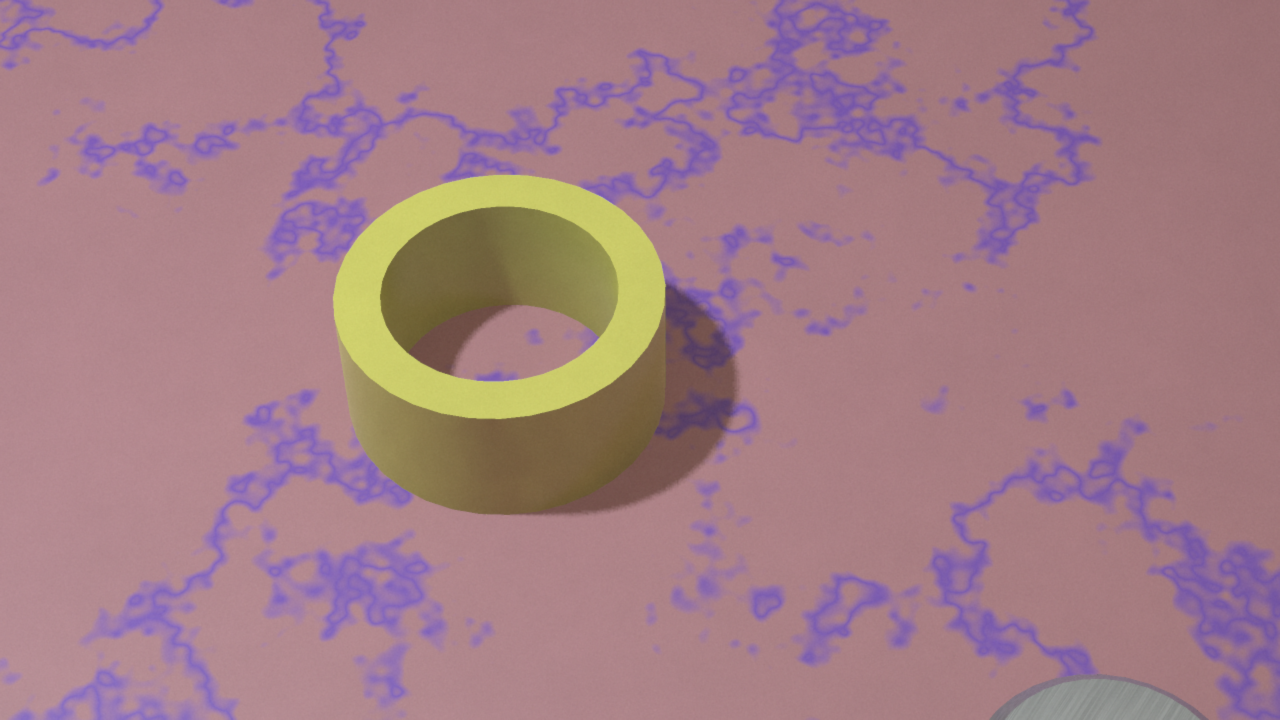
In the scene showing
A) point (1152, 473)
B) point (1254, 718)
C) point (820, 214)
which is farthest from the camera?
point (820, 214)

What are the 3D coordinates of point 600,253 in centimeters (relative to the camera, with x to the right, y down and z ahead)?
(-1.3, -3.5, 75.4)

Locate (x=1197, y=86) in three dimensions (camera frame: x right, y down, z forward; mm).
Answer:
(209, -103, 868)

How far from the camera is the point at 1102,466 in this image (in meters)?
0.749

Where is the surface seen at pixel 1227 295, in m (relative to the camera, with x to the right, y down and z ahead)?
(0.202, -0.022, 0.798)

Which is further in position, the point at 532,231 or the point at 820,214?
the point at 820,214

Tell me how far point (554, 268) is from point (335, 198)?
0.331 feet

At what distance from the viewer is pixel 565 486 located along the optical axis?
73.4 cm

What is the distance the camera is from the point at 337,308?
2.403ft

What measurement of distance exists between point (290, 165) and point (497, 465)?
0.182 meters

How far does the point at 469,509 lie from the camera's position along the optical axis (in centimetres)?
73.8

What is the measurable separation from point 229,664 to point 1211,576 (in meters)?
0.304

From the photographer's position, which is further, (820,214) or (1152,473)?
(820,214)

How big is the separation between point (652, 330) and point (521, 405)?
0.050 meters

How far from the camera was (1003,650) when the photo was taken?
703mm

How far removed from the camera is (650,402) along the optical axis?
74.4 centimetres

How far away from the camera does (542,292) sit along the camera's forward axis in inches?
31.13

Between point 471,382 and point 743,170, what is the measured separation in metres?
0.174

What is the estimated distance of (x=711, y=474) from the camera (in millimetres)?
748

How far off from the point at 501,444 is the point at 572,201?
0.314 feet

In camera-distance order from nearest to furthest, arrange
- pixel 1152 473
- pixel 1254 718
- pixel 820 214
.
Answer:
pixel 1254 718 → pixel 1152 473 → pixel 820 214

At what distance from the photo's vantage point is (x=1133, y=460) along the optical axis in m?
0.750
